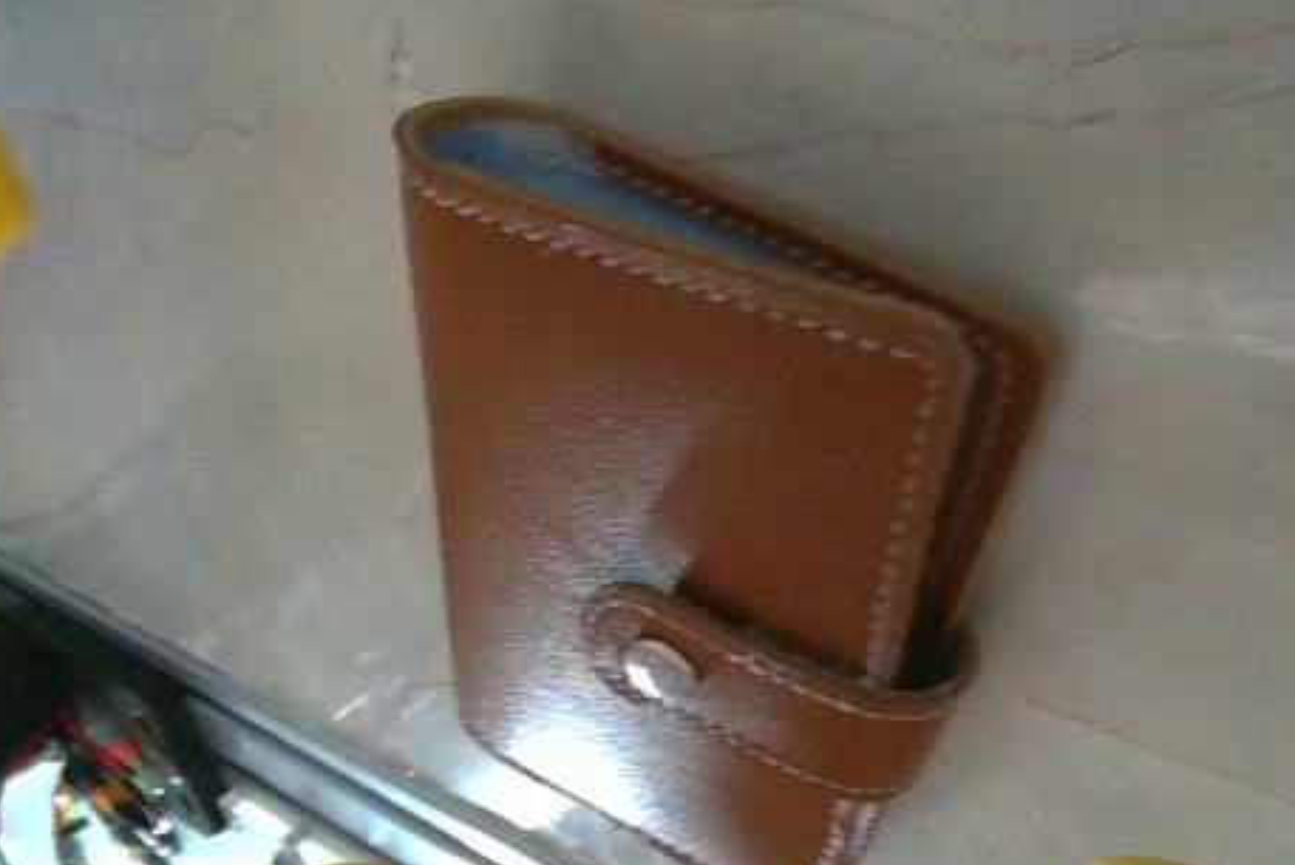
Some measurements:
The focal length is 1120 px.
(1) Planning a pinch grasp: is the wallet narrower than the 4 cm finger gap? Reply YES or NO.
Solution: NO
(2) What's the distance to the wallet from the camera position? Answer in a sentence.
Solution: From where the picture was taken, the wallet is about 11.5 cm away.
